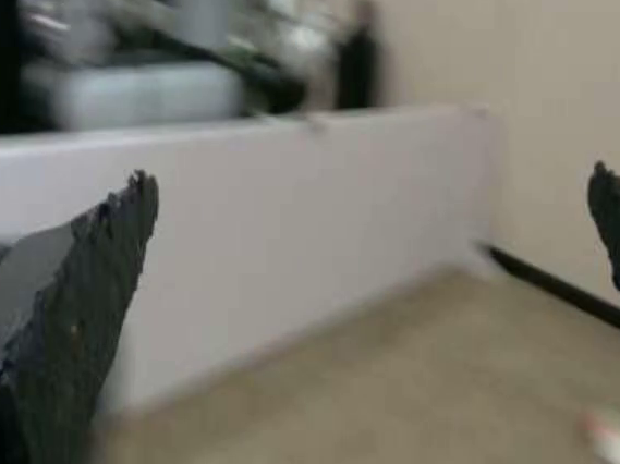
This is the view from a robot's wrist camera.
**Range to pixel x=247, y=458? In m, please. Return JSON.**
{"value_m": 0.993}

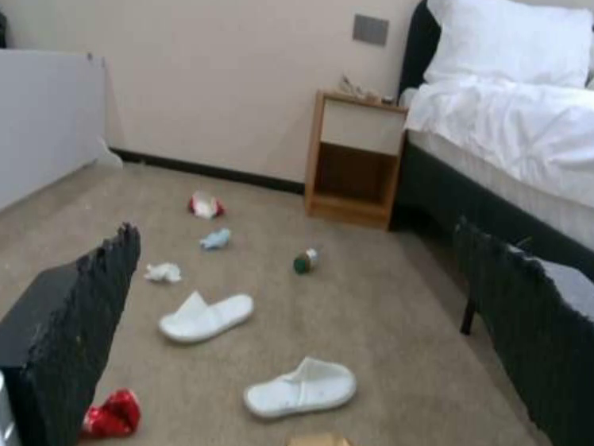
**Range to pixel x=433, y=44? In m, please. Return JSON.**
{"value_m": 1.936}

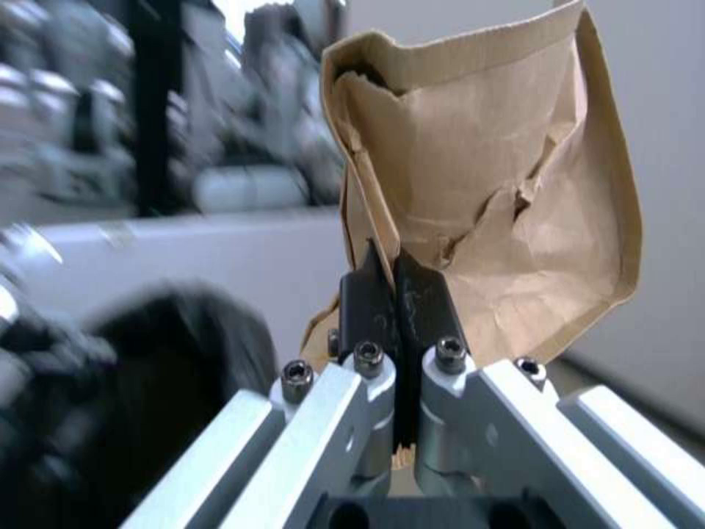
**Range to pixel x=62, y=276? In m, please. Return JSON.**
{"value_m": 0.701}

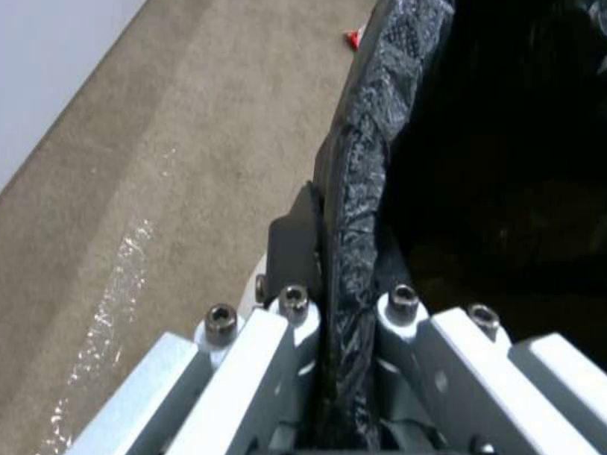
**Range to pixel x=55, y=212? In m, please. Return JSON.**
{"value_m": 0.562}

